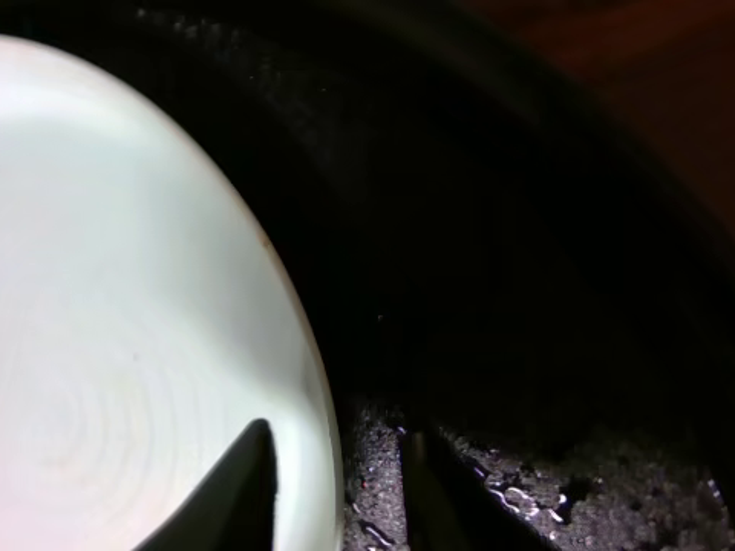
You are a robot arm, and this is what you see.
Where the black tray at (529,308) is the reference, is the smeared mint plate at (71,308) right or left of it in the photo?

left

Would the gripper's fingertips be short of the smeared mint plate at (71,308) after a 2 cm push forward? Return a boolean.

true

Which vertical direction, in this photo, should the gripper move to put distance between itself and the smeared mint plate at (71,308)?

down

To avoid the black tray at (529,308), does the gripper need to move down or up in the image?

down

